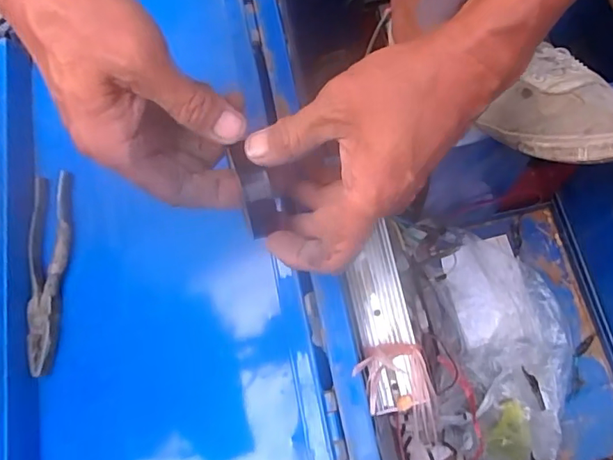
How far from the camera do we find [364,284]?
40.2cm

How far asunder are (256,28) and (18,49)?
1.071 ft

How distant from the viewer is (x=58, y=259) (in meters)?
0.53

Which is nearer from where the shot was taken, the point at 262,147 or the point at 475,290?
the point at 262,147

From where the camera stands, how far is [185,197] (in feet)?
0.97

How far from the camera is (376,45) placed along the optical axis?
0.55 metres

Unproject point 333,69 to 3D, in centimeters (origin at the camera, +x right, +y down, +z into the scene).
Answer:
(3.4, -19.3, 59.1)

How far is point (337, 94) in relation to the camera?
25.4 cm

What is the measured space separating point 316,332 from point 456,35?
0.22 metres

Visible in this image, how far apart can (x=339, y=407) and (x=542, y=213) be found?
16.77 inches

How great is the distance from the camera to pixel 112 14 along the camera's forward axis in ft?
0.84

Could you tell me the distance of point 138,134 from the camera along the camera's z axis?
10.83 inches

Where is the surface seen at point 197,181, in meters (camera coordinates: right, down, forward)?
(-0.061, -0.028, 0.299)

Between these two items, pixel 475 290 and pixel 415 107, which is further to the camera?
pixel 475 290

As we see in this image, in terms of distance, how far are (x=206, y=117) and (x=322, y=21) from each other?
1.212ft

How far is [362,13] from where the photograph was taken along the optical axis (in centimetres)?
56.2

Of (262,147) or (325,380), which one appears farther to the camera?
(325,380)

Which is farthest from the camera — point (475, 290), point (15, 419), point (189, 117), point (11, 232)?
point (475, 290)

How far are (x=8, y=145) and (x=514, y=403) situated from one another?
607 mm

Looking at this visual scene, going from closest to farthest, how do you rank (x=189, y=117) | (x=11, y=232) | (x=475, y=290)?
(x=189, y=117) < (x=11, y=232) < (x=475, y=290)

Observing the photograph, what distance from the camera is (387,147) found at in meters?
0.25

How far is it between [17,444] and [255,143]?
0.37 meters

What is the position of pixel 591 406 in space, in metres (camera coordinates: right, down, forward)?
(0.331, 0.206, 0.553)
